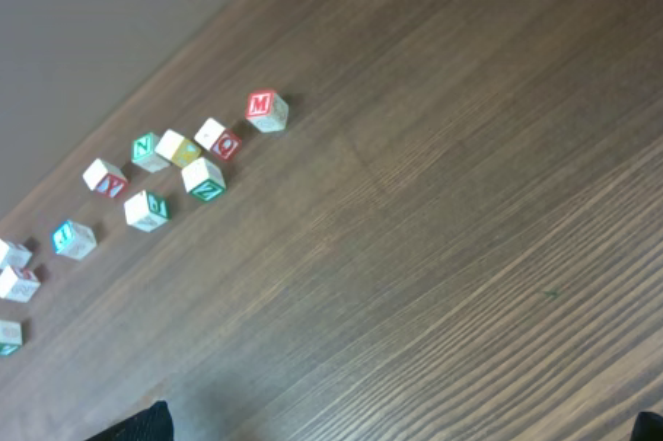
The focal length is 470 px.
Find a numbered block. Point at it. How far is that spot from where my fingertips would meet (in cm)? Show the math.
Where the fingertips would meet: at (399, 433), depth ≈ 9.5 cm
Numbered block: at (267, 108), depth ≈ 48.4 cm
Forward = object depth - fingertip depth = 48.4 - 9.5 = 38.9 cm
Right of the fingertips ≈ -13.7 cm
Down from the fingertips ≈ -19.1 cm
Total distance = sqrt(forward^2 + right^2 + down^2) = sqrt(38.9^2 + (-13.7)^2 + (-19.1)^2) = 45.5 cm
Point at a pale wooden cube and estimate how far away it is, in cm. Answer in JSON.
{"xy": [8, 253], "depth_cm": 56.3}
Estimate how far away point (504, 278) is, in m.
0.385
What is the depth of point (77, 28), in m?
0.531
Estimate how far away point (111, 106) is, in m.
0.612
